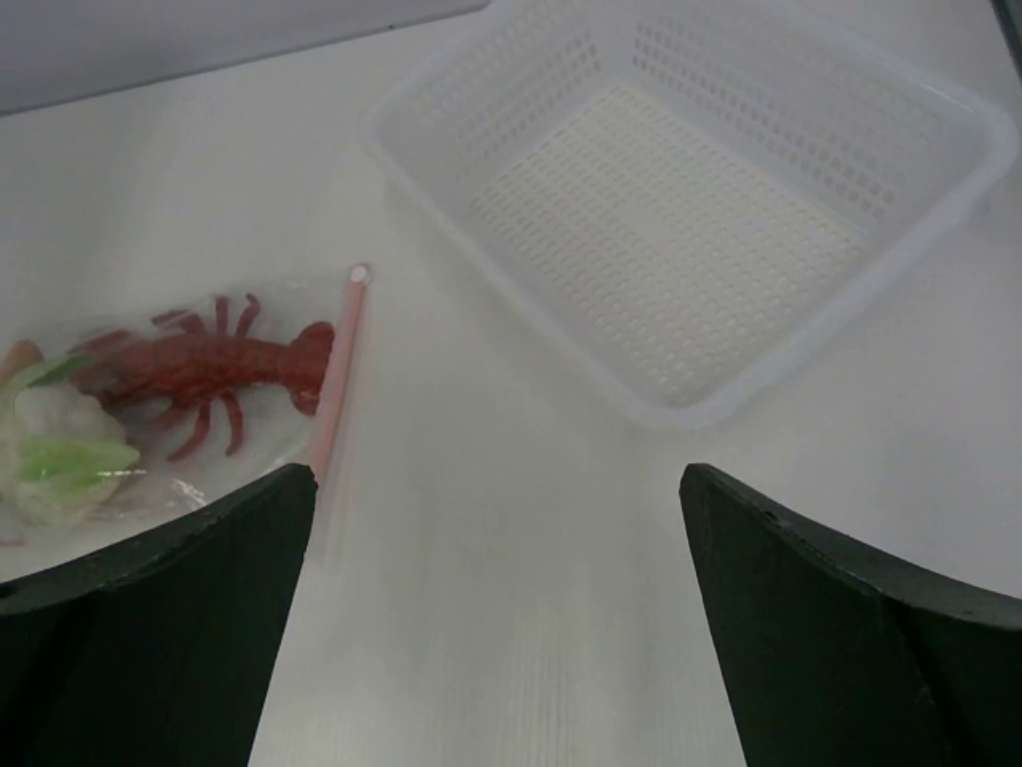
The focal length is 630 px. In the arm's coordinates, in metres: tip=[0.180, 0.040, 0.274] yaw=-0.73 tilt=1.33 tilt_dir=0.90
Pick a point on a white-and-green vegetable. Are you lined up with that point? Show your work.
White-and-green vegetable: pixel (66, 454)
Going straight down, the gripper lands at: (612, 604)
Gap right in the picture ≈ -0.358 m
Gap up in the picture ≈ 0.098 m
Picture right, in the arm's axes = (cos(yaw), sin(yaw)) = (cos(-0.73), sin(-0.73)) = (0.745, -0.667)
Picture up, in the arm's axes = (-sin(yaw), cos(yaw)) = (0.667, 0.745)
Move = gap right × picture right + gap up × picture up = -0.358 × (0.745, -0.667) + 0.098 × (0.667, 0.745) = (-0.201, 0.312) m
Target = tip + move = (0.180, 0.040) + (-0.201, 0.312) = (-0.021, 0.352) m
Distance to move = √((-0.201)² + 0.312²) = 0.371 m
Lined up (within 0.02 m)? 0.371 ≥ 0.02, so no
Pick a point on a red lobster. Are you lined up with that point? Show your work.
Red lobster: pixel (197, 366)
Going straight down, the gripper lands at: (612, 604)
Gap right in the picture ≈ -0.309 m
Gap up in the picture ≈ 0.183 m
Picture right, in the arm's axes = (cos(yaw), sin(yaw)) = (cos(-0.73), sin(-0.73)) = (0.745, -0.667)
Picture up, in the arm's axes = (-sin(yaw), cos(yaw)) = (0.667, 0.745)
Move = gap right × picture right + gap up × picture up = -0.309 × (0.745, -0.667) + 0.183 × (0.667, 0.745) = (-0.108, 0.342) m
Target = tip + move = (0.180, 0.040) + (-0.108, 0.342) = (0.072, 0.382) m
Distance to move = √((-0.108)² + 0.342²) = 0.359 m
Lined up (within 0.02 m)? 0.359 ≥ 0.02, so no
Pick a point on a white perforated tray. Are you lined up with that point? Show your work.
White perforated tray: pixel (690, 182)
Going straight down, the gripper lands at: (612, 604)
Gap right in the picture ≈ 0.084 m
Gap up in the picture ≈ 0.306 m
Picture right, in the arm's axes = (cos(yaw), sin(yaw)) = (cos(-0.73), sin(-0.73)) = (0.745, -0.667)
Picture up, in the arm's axes = (-sin(yaw), cos(yaw)) = (0.667, 0.745)
Move = gap right × picture right + gap up × picture up = 0.084 × (0.745, -0.667) + 0.306 × (0.667, 0.745) = (0.267, 0.172) m
Target = tip + move = (0.180, 0.040) + (0.267, 0.172) = (0.447, 0.212) m
Distance to move = √(0.267² + 0.172²) = 0.318 m
Lined up (within 0.02 m)? 0.318 ≥ 0.02, so no
